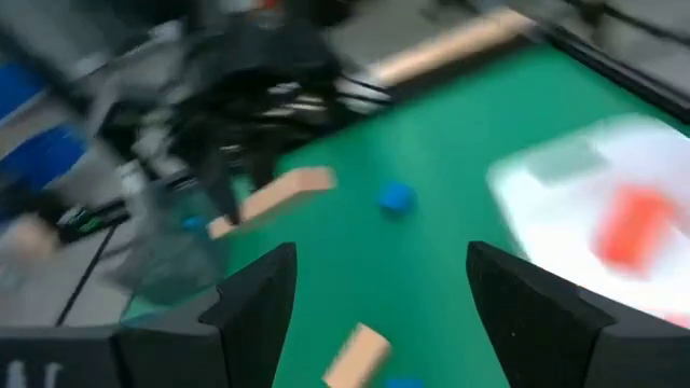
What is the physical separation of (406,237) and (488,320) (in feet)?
0.982

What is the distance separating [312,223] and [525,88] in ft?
1.147

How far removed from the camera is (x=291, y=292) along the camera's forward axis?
0.098 meters

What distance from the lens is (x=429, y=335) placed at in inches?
12.14

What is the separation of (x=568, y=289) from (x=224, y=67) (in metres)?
0.269

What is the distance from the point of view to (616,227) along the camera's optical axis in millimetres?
275

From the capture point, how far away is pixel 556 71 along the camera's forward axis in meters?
0.485

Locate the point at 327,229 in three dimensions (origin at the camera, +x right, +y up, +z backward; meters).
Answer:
(-0.024, -0.041, -0.446)

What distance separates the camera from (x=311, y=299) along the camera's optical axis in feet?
1.257

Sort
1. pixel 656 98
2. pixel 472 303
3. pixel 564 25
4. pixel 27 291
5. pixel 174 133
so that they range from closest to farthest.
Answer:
pixel 174 133 < pixel 472 303 < pixel 656 98 < pixel 564 25 < pixel 27 291

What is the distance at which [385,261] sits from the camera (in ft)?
1.247

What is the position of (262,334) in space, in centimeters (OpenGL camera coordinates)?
(-1.8, -3.0, -7.6)

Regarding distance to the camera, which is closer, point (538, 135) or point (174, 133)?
point (174, 133)

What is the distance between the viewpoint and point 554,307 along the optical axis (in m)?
0.066

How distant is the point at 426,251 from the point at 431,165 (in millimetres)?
132

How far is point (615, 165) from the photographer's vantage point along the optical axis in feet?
0.996

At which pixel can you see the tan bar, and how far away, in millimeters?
(283, 194), 260 millimeters

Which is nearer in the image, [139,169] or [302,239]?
[302,239]
